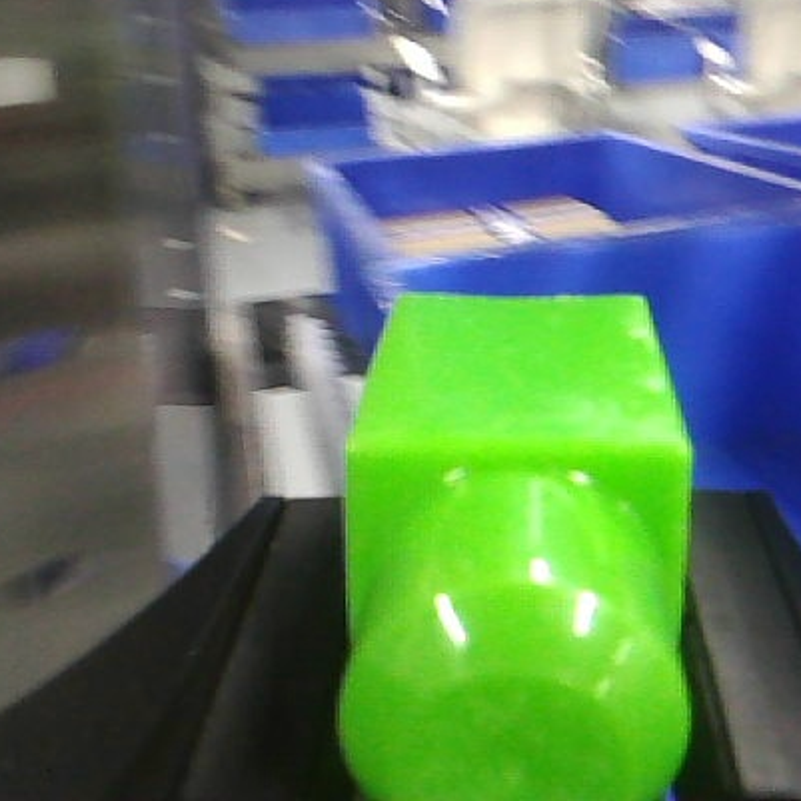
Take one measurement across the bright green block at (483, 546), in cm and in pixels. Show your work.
Actual size ≈ 3.2 cm
Edges: (345, 546), (687, 548)
Apparent size = sqrt((687 - 345)^2 + (548 - 546)^2) = 342 px
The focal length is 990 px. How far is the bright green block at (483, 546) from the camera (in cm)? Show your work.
Depth = focal length * actual size / apparent size = 990 * 3.2 / 342 = 9.3 cm
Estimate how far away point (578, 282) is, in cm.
62.8
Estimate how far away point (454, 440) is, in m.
0.089
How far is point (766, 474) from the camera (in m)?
0.647
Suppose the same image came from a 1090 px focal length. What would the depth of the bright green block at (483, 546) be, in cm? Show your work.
Depth = focal length * actual size / apparent size = 1090 * 3.2 / 342 = 10.2 cm
